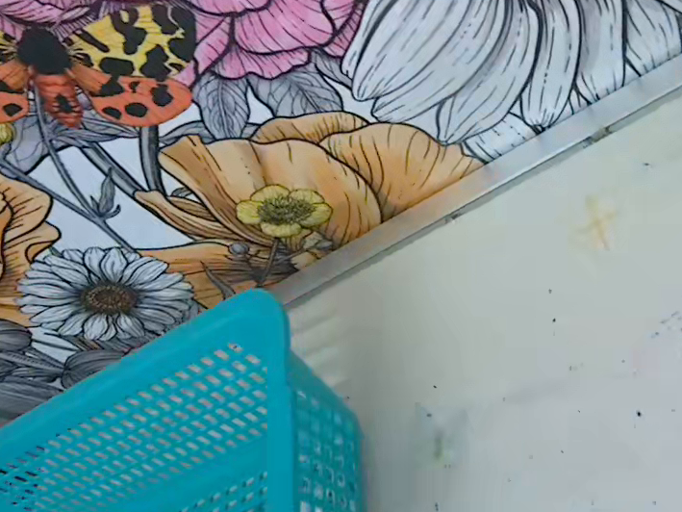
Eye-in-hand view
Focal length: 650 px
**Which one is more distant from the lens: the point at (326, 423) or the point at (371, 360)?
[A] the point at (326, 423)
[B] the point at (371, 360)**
B

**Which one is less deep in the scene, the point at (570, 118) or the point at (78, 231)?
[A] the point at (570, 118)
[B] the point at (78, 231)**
A

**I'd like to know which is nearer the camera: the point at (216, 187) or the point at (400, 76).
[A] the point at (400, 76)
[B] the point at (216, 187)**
A

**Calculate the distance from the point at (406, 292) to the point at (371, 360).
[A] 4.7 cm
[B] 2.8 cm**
A

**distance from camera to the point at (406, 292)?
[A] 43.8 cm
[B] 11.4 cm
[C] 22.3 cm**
A

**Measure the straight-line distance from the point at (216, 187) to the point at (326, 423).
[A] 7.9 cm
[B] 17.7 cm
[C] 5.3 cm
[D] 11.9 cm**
B

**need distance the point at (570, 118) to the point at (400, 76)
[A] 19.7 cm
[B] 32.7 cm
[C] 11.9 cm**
C

